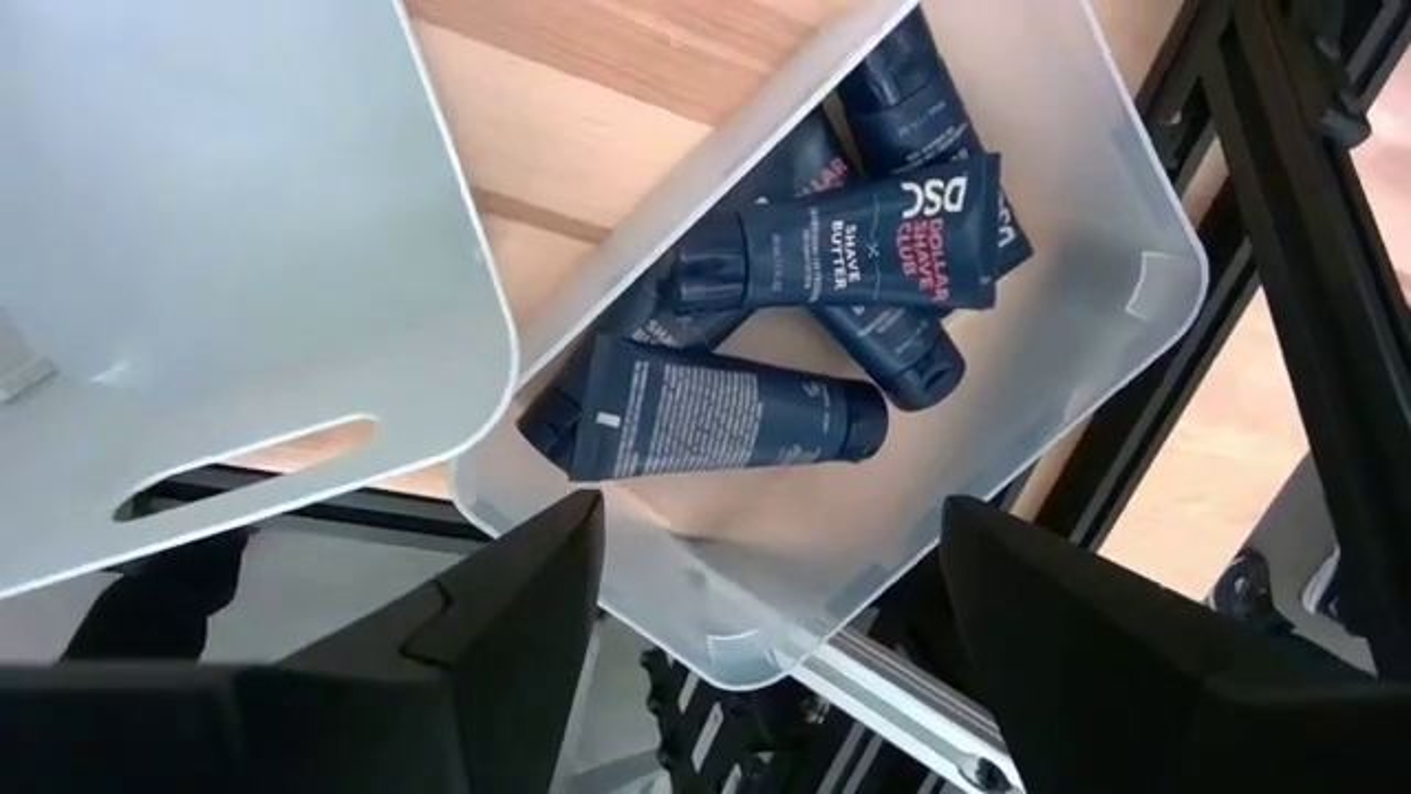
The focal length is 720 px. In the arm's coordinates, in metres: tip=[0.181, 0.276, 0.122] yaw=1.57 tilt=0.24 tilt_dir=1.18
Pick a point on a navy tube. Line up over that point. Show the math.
Navy tube: pixel (688, 411)
Where the gripper would land: (663, 309)
Gap right in the image ≈ 0.007 m
Gap up in the image ≈ -0.031 m
Image right, in the arm's axes = (cos(yaw), sin(yaw)) = (cos(1.57), sin(1.57)) = (0.001, 1.000)
Image up, in the arm's axes = (-sin(yaw), cos(yaw)) = (-1.000, 0.001)
Move = gap right * image right + gap up * image up = 0.007 * (0.001, 1.000) + (-0.031) * (-1.000, 0.001) = (0.031, 0.007) m
Goal = tip + move = (0.181, 0.276) + (0.031, 0.007) = (0.212, 0.283) m
Length of the move = sqrt(0.031^2 + 0.007^2) = 0.032 m
Lined up to begin with (within 0.02 m)? 0.032 >= 0.02, so no
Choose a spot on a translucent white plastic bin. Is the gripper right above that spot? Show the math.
Translucent white plastic bin: pixel (810, 530)
Where the gripper would land: (663, 309)
Gap right in the image ≈ 0.062 m
Gap up in the image ≈ -0.106 m
Image right, in the arm's axes = (cos(yaw), sin(yaw)) = (cos(1.57), sin(1.57)) = (0.001, 1.000)
Image up, in the arm's axes = (-sin(yaw), cos(yaw)) = (-1.000, 0.001)
Move = gap right * image right + gap up * image up = 0.062 * (0.001, 1.000) + (-0.106) * (-1.000, 0.001) = (0.106, 0.062) m
Goal = tip + move = (0.181, 0.276) + (0.106, 0.062) = (0.287, 0.338) m
Length of the move = sqrt(0.106^2 + 0.062^2) = 0.123 m
Lined up (within 0.02 m)? 0.123 >= 0.02, so no
